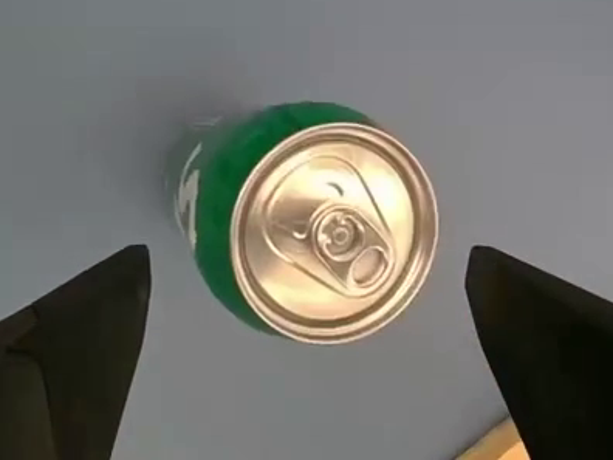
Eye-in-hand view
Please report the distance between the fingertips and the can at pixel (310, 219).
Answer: 0.5 in.
